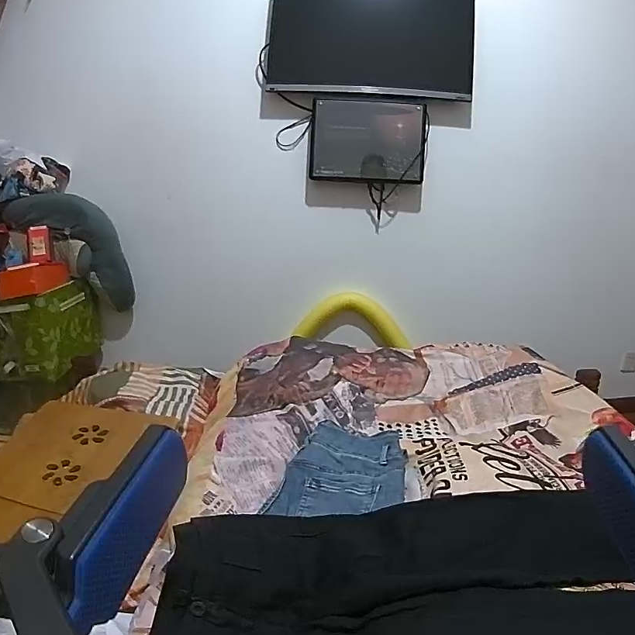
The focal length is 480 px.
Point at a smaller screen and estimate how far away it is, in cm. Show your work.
Position in the image: (369, 140)
Opposite edges: (308, 139), (425, 147)
Span in pixels = √((425 − 308)² + (147 − 139)²) = 117 px
Actual span ≈ 40.1 cm
Distance from the camera = focal length × actual span ÷ span in pixels = 480 × 40.1 ÷ 117 = 164.5 cm
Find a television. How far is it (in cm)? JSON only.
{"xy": [371, 36], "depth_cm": 148.7}
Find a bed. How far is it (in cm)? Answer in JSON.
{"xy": [507, 408], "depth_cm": 89.1}
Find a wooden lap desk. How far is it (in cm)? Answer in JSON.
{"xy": [57, 474], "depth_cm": 63.9}
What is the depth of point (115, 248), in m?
1.540
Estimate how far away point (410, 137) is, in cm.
157.8
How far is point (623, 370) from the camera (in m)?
1.967
